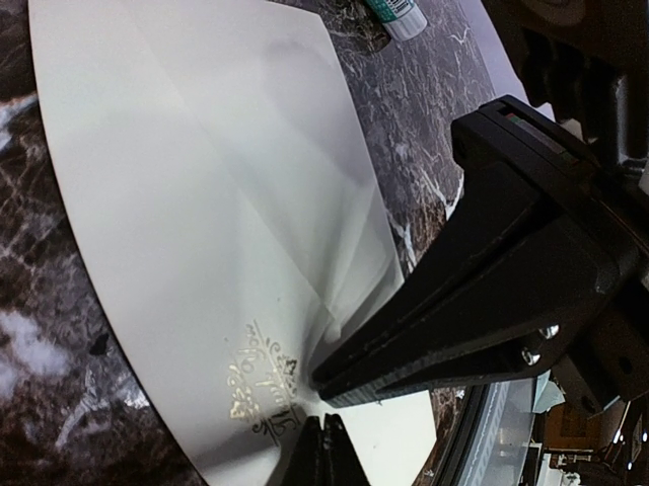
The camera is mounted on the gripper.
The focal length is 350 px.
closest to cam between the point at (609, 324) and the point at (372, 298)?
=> the point at (609, 324)
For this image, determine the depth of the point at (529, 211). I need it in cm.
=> 7.4 centimetres
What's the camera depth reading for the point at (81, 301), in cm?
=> 5.5 centimetres
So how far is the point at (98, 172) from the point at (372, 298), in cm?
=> 9.9 centimetres
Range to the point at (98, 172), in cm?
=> 5.9 centimetres
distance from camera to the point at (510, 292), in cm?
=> 6.9 centimetres
